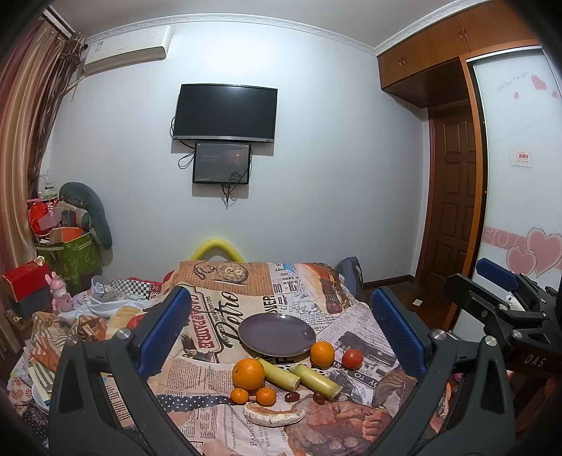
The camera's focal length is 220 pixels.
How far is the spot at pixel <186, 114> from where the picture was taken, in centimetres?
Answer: 126.2
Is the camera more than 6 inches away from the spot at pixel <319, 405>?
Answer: yes
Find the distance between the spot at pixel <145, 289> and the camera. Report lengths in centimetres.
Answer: 84.7
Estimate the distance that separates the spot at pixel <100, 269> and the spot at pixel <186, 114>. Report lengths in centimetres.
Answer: 140.5
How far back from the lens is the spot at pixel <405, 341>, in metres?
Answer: 0.074
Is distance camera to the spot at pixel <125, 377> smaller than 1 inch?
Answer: no
